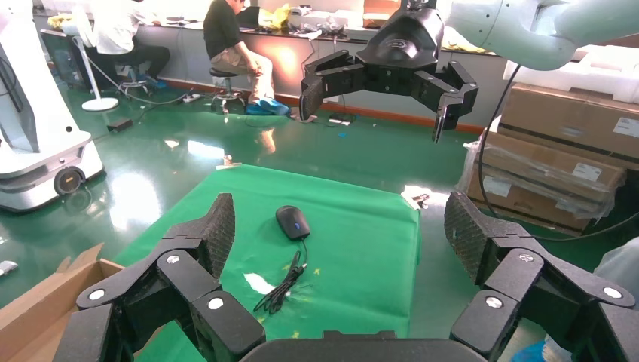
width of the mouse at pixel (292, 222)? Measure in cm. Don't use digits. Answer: six centimetres
